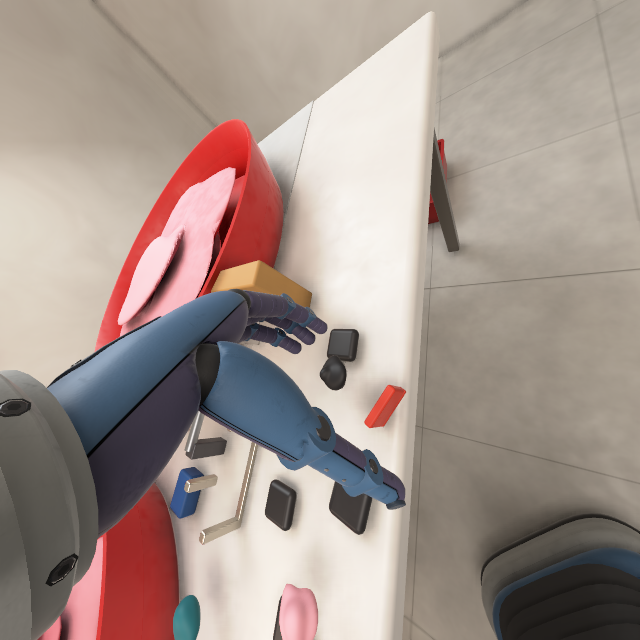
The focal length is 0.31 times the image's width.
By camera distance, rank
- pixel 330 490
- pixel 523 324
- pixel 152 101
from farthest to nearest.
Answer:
pixel 152 101 → pixel 523 324 → pixel 330 490

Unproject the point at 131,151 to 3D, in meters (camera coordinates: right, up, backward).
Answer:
(-1.345, 1.202, -1.611)

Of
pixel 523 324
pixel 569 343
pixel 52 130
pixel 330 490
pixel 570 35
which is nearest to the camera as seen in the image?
pixel 330 490

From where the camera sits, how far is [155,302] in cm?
58.7

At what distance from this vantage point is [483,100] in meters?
1.167

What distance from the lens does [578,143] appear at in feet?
2.854

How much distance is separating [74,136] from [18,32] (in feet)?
1.587

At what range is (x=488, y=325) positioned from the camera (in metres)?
0.866

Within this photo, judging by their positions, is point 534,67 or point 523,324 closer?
point 523,324

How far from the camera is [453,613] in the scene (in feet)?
2.291

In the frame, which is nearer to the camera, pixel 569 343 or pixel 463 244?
pixel 569 343

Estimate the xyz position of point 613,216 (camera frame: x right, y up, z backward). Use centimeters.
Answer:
(97.7, 34.5, -75.2)

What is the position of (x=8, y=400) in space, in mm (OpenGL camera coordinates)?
(-58, -15, -42)

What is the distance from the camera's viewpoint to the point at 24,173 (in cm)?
124.0

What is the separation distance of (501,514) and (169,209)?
154.2cm

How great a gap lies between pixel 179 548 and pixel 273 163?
0.895 m

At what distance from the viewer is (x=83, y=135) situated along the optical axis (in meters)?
1.422

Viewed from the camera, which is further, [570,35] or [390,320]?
[570,35]

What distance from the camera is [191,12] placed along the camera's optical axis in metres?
1.437

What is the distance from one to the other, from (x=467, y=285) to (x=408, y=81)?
0.764m

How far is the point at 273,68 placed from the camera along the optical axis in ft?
5.364

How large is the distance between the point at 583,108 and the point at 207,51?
7.380 ft

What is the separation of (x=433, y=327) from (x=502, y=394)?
0.331m
